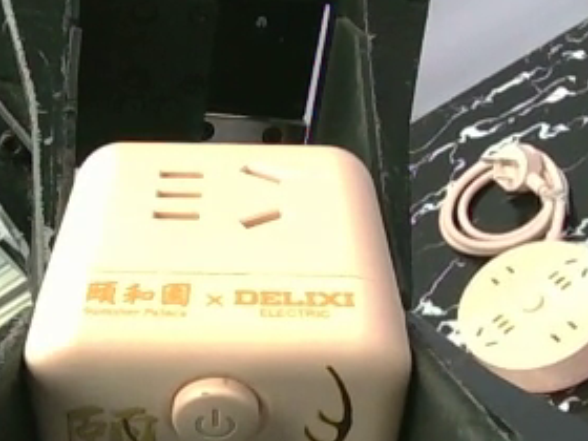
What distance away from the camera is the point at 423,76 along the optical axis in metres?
0.82

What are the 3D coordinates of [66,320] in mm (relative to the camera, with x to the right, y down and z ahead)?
(-32, 14, 114)

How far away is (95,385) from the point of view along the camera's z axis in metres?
0.11

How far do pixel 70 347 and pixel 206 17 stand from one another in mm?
120

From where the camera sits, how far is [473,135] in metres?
0.72

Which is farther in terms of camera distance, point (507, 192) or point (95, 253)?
point (507, 192)

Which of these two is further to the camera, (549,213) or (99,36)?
(549,213)

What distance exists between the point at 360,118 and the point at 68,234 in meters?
0.08

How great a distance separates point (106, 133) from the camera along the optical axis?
0.22 meters

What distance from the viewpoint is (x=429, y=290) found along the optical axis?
632 millimetres

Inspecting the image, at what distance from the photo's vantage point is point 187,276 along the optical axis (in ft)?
0.40

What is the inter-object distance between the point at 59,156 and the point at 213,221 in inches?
1.76

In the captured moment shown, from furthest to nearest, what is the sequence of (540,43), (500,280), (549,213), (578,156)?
(540,43)
(578,156)
(549,213)
(500,280)

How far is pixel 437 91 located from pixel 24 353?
2.330ft

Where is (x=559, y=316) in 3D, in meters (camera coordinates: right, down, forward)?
(0.163, 0.059, 0.522)

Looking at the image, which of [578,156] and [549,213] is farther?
[578,156]

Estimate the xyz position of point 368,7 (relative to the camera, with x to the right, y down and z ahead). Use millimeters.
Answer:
(16, -47, 184)

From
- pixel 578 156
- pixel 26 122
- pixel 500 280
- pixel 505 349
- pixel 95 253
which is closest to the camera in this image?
pixel 95 253

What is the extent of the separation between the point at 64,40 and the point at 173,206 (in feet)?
0.17

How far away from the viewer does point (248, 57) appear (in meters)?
0.23

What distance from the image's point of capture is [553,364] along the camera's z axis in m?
0.50

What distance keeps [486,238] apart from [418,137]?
6.46 inches

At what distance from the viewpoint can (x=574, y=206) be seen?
2.009ft
